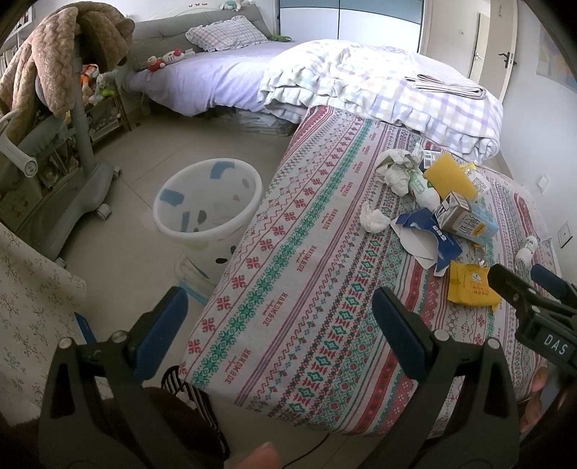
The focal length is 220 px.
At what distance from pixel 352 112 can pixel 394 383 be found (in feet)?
1.737

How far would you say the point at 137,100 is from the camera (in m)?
1.198

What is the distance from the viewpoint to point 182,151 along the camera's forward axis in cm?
97.4

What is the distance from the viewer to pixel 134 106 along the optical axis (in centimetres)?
121.8

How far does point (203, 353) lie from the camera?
0.184m

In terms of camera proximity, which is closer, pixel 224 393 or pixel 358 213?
pixel 224 393

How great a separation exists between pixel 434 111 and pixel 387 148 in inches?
6.36

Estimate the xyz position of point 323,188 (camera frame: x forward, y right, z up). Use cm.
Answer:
(32.7, 6.5, 5.8)

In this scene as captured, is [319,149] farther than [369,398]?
Yes

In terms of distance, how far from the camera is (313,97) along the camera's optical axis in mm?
517

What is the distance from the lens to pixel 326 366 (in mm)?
176

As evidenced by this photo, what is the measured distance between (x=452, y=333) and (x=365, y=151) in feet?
1.151

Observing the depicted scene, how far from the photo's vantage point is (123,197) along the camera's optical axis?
782 millimetres

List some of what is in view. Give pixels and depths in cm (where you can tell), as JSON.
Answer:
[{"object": "brown blanket", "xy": [53, 71]}, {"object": "white bin", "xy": [207, 202], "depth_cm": 44.9}]

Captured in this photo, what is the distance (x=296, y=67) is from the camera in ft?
1.538

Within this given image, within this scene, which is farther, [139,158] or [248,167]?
[139,158]

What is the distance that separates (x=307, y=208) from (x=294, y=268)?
9.4 cm

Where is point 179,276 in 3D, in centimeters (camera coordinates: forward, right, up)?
(44.0, -21.8, -10.8)
